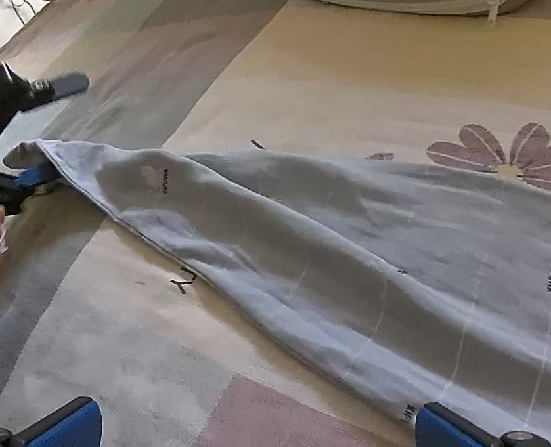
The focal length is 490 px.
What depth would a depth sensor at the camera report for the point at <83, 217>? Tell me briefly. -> Approximately 39.7cm.
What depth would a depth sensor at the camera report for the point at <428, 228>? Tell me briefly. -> Approximately 27.3cm.
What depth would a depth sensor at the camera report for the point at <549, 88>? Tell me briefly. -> Approximately 30.4cm.
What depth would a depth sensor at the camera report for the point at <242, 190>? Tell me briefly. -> Approximately 32.6cm.
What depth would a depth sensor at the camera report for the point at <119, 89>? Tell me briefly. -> Approximately 53.0cm.
